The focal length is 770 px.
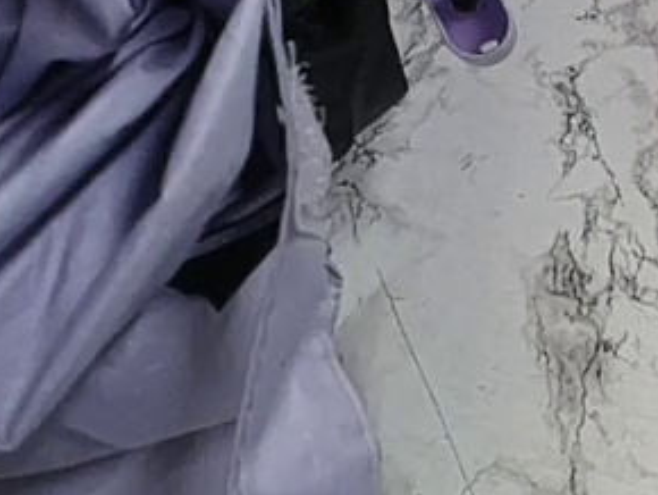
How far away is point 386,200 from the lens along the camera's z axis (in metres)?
0.371

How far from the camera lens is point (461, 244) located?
1.127ft

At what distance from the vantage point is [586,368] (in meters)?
0.285

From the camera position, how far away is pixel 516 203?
35.6 centimetres

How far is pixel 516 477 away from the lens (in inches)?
10.16

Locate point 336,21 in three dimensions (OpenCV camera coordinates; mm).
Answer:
(1, -45, 150)

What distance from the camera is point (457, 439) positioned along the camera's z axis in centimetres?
27.4

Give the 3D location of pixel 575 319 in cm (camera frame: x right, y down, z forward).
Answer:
(10.1, 2.9, 30.4)

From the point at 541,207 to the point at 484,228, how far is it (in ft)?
0.101

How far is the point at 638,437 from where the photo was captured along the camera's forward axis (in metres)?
0.260

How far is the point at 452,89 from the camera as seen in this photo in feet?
1.410

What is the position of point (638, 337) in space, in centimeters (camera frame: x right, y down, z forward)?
(12.5, 3.6, 29.2)

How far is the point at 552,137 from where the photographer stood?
0.388m
